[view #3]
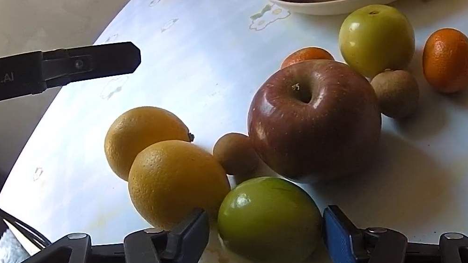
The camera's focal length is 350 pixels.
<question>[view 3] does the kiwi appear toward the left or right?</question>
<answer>right</answer>
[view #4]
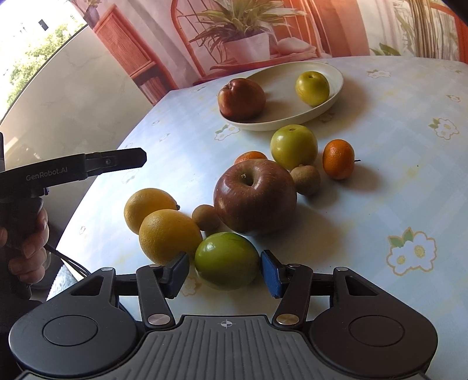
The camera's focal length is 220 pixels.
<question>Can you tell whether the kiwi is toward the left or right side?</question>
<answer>right</answer>
